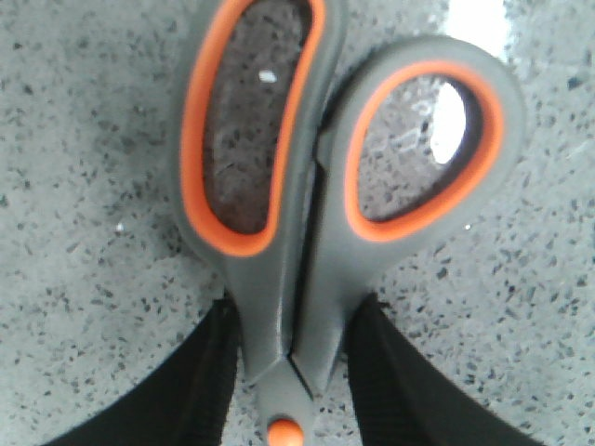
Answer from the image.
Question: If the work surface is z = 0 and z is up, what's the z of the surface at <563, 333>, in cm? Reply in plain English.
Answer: Its height is 0.0 centimeters.

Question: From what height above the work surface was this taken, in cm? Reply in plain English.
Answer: It's 11.1 centimeters up.

